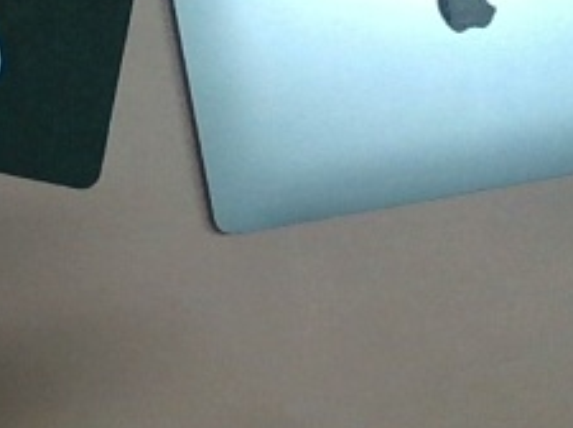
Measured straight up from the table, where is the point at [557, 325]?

approx. 0.0 cm

